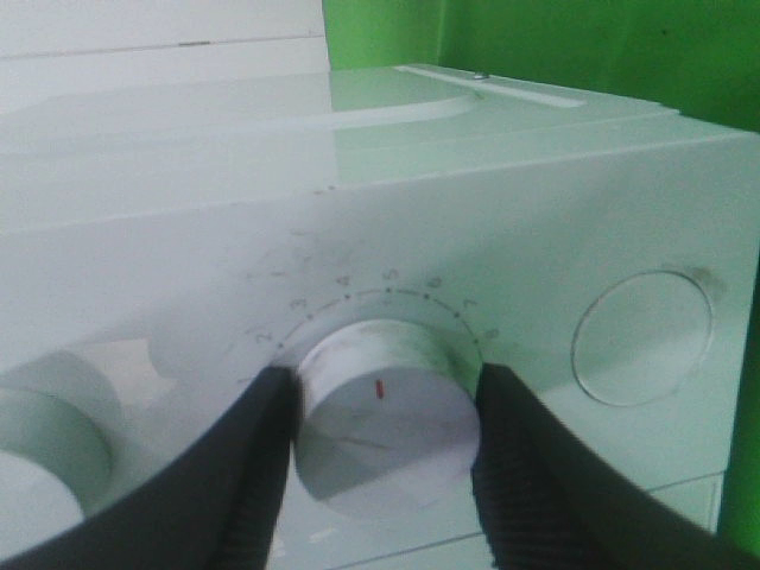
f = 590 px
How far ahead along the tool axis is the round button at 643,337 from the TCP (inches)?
0.4 inches

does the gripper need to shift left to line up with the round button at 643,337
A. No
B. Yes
A

